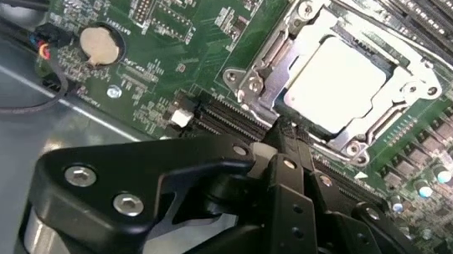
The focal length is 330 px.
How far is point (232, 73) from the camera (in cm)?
18.1
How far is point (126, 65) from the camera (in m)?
0.182
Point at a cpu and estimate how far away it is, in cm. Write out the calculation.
Location: (337, 85)
Endpoints: (309, 120), (362, 55)
Apparent size = sqrt((362 - 309)^2 + (120 - 55)^2) = 84 px
True size ≈ 4.3 cm
Depth = focal length * true size / apparent size = 330 * 4.3 / 84 = 16.9 cm
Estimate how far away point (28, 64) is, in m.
0.190
